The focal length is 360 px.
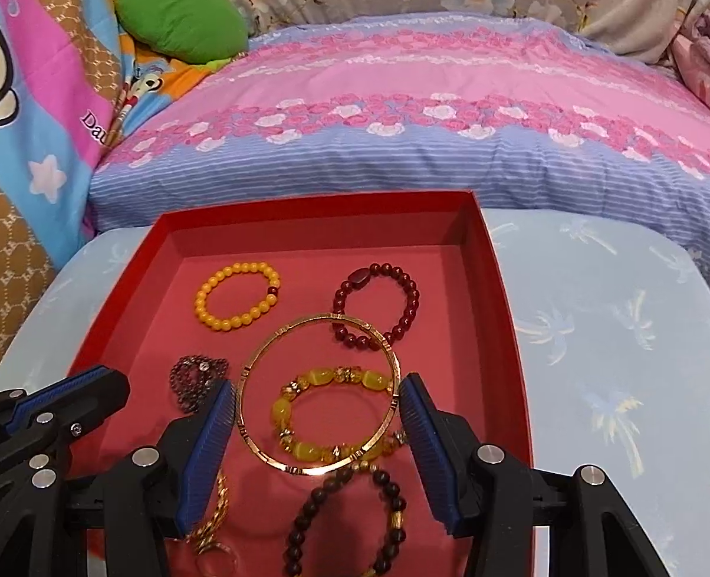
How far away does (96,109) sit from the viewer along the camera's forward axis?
40.0cm

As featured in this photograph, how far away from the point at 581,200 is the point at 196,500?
1.201 feet

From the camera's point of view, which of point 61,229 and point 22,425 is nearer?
point 22,425

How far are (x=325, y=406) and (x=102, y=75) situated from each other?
2.008 ft

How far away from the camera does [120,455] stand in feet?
0.578

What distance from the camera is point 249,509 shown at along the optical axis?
156mm

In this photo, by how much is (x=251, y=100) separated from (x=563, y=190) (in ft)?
1.383

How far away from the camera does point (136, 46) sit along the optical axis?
0.576 m

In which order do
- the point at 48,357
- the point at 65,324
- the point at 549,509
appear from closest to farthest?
the point at 549,509
the point at 48,357
the point at 65,324

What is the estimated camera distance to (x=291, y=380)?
0.679 ft

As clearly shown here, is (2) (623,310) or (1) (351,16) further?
(1) (351,16)

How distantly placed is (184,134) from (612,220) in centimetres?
50.1

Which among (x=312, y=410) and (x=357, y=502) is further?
(x=312, y=410)

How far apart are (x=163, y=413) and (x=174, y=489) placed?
158 mm

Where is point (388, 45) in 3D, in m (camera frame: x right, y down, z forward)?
(0.081, -0.492, 0.625)

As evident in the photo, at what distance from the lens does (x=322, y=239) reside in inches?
10.75

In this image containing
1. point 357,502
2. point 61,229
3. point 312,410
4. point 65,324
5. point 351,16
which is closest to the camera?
point 357,502

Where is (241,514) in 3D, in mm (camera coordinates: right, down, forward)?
(-55, 115, 154)

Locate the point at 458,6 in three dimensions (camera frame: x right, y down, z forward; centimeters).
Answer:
(31.3, -78.4, 76.8)

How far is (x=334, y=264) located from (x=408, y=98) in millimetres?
268

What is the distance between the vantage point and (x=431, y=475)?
0.274ft

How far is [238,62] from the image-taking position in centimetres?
68.4

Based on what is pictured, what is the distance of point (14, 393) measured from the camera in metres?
0.094
